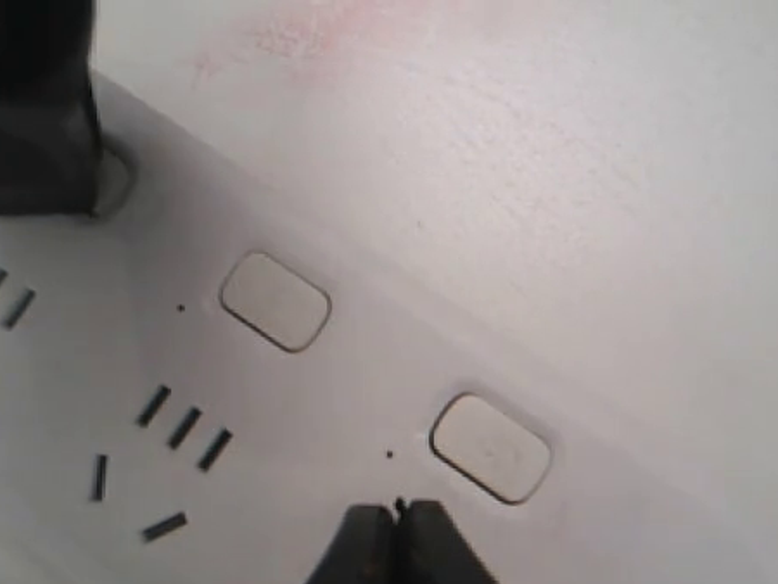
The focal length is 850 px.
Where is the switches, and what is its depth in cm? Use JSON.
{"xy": [490, 448], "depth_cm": 14.8}
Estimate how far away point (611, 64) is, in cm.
16.0
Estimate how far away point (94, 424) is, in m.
0.155
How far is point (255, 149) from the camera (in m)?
0.167
